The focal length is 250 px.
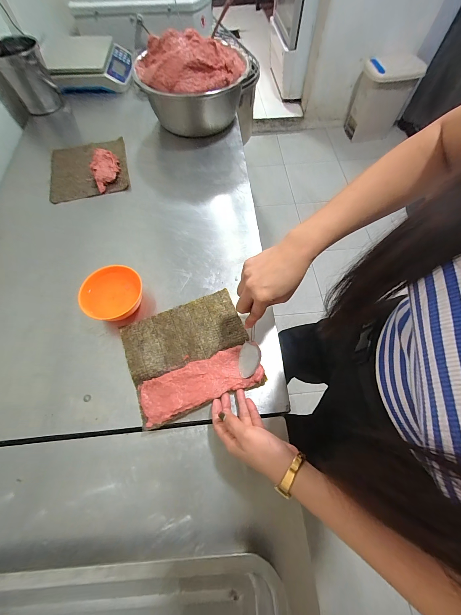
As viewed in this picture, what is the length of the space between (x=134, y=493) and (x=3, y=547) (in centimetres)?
18.1

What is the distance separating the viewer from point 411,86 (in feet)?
5.299

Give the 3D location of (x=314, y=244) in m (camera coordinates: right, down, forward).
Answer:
(0.106, -0.079, 0.318)

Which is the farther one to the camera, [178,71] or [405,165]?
[178,71]

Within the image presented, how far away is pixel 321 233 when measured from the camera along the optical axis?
316 mm

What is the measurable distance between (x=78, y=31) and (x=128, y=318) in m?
1.237

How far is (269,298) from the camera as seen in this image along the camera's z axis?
0.329m

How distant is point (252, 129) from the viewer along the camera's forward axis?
1.955 metres

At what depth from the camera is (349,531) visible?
0.792 feet

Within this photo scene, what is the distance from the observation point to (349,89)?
1778mm

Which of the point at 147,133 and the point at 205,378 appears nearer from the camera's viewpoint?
the point at 205,378

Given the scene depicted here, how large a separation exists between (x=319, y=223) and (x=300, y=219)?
4.998 feet

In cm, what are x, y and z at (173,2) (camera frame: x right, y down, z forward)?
(-20.3, -109.6, 91.4)

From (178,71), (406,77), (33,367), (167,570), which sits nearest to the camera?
(167,570)

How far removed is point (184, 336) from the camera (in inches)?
17.45

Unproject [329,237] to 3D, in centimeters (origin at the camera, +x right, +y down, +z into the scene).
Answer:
(12.3, -8.7, 31.6)

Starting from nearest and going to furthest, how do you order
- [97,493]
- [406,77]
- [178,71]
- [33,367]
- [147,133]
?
[97,493] < [33,367] < [178,71] < [147,133] < [406,77]

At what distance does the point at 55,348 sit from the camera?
440 millimetres

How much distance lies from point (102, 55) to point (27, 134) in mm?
426

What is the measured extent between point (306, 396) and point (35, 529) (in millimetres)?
998

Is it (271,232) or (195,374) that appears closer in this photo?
(195,374)

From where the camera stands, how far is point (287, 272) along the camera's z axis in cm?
32.5

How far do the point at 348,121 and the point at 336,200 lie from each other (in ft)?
6.918
